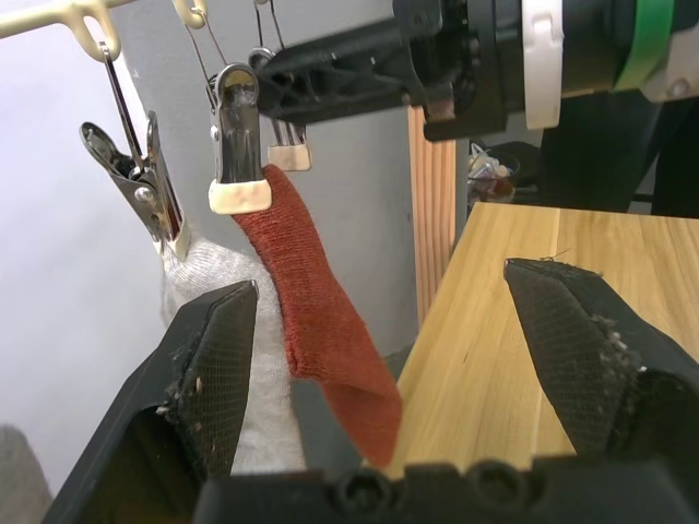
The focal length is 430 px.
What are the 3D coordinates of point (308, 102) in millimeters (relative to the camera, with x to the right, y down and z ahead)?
(-16, -54, 150)

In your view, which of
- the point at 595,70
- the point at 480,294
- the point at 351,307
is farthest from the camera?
the point at 480,294

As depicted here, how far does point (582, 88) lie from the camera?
14.0 cm

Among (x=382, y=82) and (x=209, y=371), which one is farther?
(x=382, y=82)

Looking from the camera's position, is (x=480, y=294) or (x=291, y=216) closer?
(x=291, y=216)

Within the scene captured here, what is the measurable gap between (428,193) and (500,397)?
0.276 m

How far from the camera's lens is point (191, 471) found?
0.223 feet

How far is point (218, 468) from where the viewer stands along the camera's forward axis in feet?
0.241

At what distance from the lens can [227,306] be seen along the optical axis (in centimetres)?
8.8

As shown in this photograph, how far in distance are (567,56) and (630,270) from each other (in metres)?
0.425

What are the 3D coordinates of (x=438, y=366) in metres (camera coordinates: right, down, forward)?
(0.078, 0.100, 0.405)

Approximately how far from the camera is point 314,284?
0.175m

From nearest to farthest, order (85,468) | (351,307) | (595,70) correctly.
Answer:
(85,468), (595,70), (351,307)

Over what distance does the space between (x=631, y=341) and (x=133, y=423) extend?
0.245ft

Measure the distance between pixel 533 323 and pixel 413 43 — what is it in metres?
0.091

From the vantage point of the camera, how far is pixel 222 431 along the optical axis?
7.7 centimetres

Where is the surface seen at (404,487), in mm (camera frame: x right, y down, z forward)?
(6, 29, 55)

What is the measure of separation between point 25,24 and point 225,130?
57 millimetres

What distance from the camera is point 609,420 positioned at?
0.223 ft

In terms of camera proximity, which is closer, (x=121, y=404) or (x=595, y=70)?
(x=121, y=404)

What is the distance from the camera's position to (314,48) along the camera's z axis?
14.2 cm

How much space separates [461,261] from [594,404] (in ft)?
1.620

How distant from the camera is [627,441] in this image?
6.7cm
